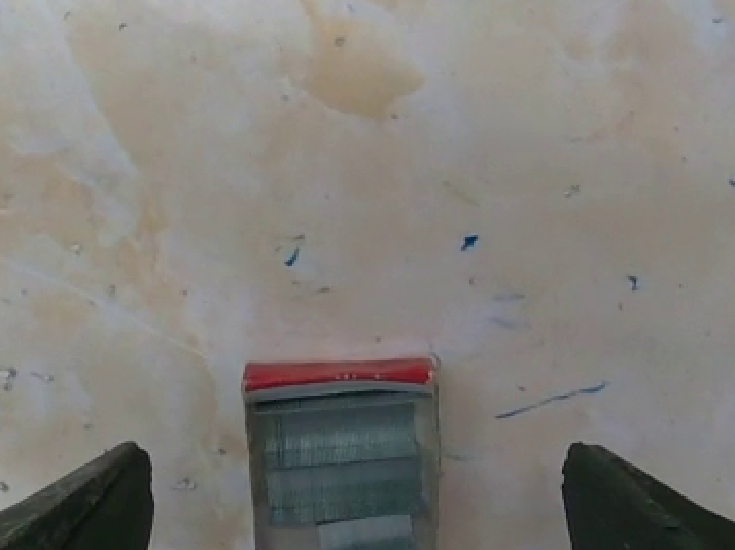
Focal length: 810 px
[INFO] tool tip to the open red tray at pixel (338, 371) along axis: 2 centimetres
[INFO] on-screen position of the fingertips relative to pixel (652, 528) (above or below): above
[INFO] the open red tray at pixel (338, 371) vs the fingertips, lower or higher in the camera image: higher
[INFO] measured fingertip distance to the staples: 2 centimetres
